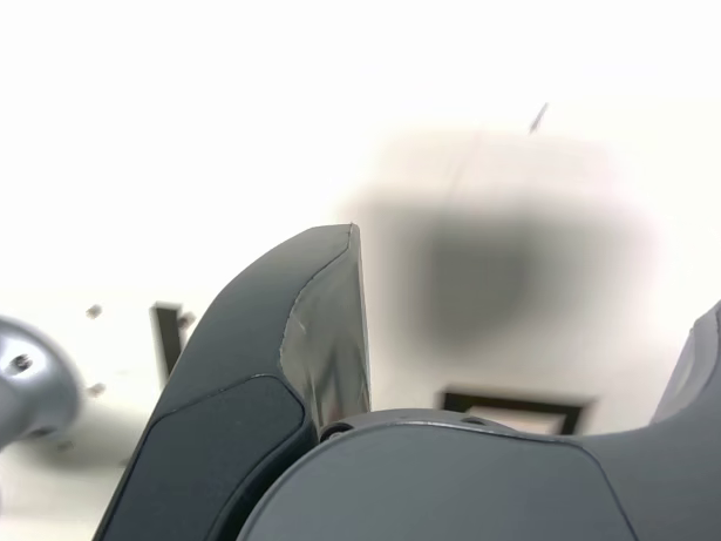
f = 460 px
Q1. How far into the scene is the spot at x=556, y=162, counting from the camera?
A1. Approx. 23.4 cm

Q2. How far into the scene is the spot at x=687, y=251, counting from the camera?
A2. Approx. 24.8 cm

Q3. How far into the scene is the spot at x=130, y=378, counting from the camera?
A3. Approx. 31.9 cm

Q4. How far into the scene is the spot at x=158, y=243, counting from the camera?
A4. Approx. 27.4 cm

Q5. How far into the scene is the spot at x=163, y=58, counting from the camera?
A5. Approx. 23.1 cm

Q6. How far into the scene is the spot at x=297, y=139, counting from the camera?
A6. Approx. 24.1 cm

